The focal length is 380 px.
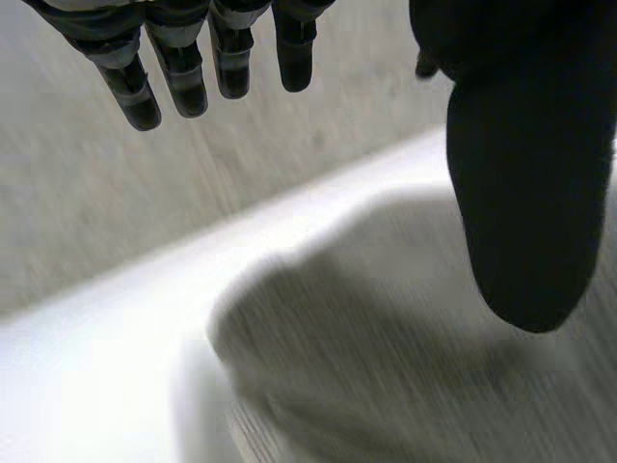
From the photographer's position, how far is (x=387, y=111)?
77.9cm

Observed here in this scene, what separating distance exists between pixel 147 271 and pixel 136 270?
1.41 inches

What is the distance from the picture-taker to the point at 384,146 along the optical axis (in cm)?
78.7

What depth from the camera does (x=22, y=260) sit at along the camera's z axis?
547mm

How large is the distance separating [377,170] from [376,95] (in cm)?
20.6

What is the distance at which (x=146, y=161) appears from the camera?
0.60 meters

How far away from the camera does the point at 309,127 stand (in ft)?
2.33

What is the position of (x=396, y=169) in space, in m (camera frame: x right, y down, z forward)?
(0.140, -0.105, 0.607)

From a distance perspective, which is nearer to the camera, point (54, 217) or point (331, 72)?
point (54, 217)

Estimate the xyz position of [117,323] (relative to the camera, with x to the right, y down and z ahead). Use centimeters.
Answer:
(-21.5, 9.9, 42.1)

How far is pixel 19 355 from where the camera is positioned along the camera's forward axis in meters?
0.42

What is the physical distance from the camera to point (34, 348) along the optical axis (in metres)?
0.43

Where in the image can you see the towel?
(386, 329)

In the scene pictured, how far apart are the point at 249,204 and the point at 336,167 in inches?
7.53

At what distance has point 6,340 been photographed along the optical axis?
47.9 centimetres

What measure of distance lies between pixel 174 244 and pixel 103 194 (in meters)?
0.13

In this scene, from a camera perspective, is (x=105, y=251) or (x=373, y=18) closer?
(x=105, y=251)
